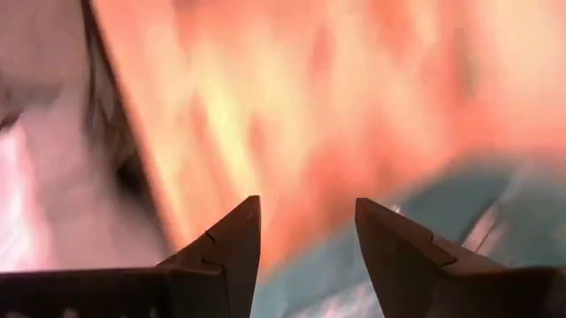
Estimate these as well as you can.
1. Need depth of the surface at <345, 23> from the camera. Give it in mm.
279
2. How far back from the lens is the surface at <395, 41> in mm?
266
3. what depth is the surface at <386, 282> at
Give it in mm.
82
